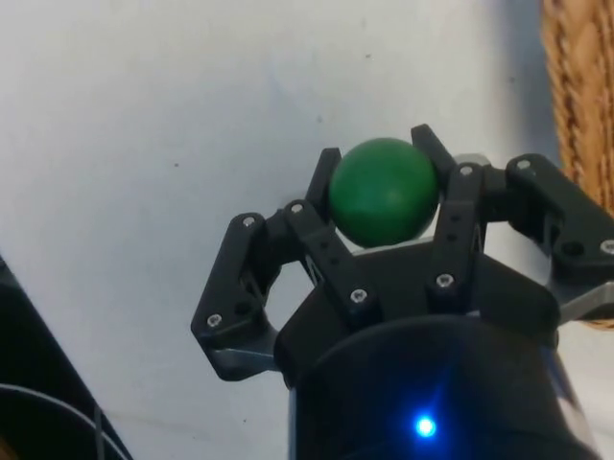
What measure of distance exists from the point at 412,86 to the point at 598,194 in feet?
0.46

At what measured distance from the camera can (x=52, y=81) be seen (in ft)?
1.32

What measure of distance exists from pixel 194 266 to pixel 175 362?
13.4 centimetres

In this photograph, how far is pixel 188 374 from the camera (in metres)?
0.59

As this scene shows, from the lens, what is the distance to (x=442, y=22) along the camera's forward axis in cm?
35.6

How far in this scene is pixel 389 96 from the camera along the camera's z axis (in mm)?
388

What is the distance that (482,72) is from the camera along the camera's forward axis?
1.225ft

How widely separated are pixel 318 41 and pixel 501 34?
111mm

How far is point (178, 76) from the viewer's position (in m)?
0.39

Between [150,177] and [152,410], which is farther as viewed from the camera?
[152,410]

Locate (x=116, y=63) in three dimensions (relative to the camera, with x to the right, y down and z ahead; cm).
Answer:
(-12.8, -11.8, 39.1)

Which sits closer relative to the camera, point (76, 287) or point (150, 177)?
point (150, 177)

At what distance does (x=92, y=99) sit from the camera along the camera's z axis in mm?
408

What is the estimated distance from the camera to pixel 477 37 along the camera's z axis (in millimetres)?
360

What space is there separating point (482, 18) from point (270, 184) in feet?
0.60

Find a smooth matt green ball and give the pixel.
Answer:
(382, 191)

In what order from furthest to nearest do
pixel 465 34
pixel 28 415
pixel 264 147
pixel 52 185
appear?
pixel 28 415, pixel 52 185, pixel 264 147, pixel 465 34

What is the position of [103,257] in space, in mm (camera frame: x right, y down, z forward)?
(-176, 14, 501)
